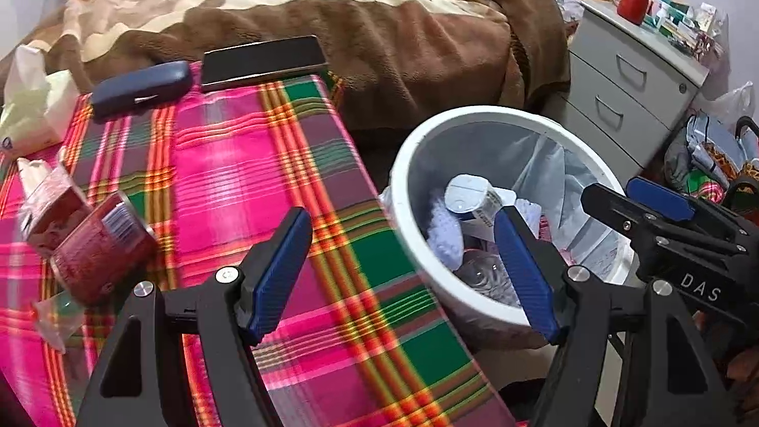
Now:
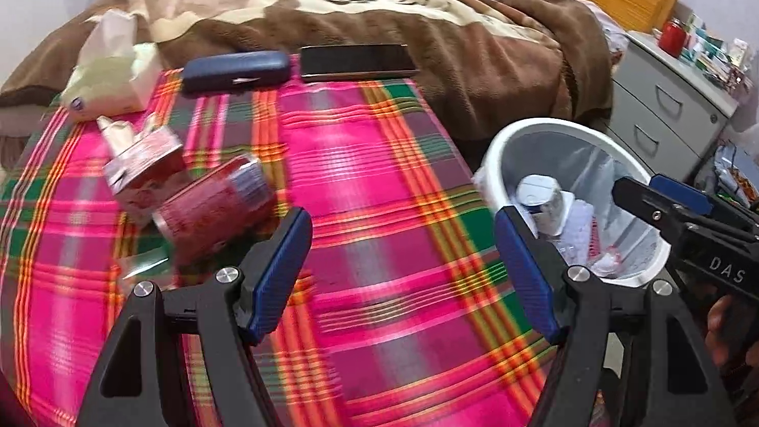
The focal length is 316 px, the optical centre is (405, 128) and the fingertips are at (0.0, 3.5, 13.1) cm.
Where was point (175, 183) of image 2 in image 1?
[77, 221]
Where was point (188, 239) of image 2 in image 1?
[78, 285]
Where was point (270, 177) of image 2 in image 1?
[157, 208]
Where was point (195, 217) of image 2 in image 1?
[79, 263]
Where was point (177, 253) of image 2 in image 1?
[73, 298]
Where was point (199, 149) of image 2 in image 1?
[102, 180]
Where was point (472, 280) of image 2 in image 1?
[364, 323]
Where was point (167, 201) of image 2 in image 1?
[58, 247]
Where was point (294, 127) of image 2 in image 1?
[185, 147]
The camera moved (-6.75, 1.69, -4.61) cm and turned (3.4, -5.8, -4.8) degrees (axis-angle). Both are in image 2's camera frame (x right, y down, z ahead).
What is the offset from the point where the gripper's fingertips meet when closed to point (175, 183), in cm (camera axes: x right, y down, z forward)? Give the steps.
Match in image 1: (77, 221)
Lens distortion: too large to triangulate
Estimated depth ≈ 20.7 cm
Right of the camera ≈ -19.0 cm
Down from the camera ≈ 4.5 cm
From the fingertips = (right, down, depth) - fingertips = (-19.0, 4.5, 20.7) - (0.0, 3.5, 13.1) = (-19.0, 1.0, 7.6) cm
Between the fingers? no
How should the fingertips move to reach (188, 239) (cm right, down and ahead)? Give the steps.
Match in image 1: (78, 285)
Lens distortion: too large to triangulate
Estimated depth ≈ 15.5 cm
Right of the camera ≈ -13.7 cm
Down from the camera ≈ 7.0 cm
From the fingertips = (right, down, depth) - fingertips = (-13.7, 7.0, 15.5) - (0.0, 3.5, 13.1) = (-13.7, 3.5, 2.4) cm
Between the fingers? no
